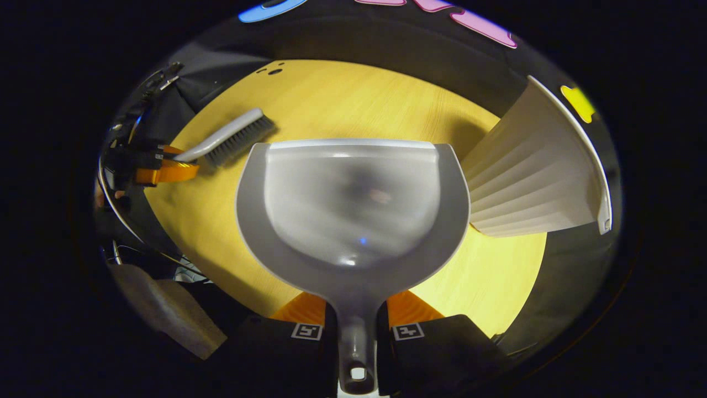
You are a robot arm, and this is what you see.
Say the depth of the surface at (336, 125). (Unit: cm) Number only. 28.2
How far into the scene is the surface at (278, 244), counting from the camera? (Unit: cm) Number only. 15.3
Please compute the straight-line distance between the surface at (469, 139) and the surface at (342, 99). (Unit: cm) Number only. 27.7
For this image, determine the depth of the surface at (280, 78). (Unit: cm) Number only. 33.2
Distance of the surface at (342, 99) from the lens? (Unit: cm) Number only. 30.2
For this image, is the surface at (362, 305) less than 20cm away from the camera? yes
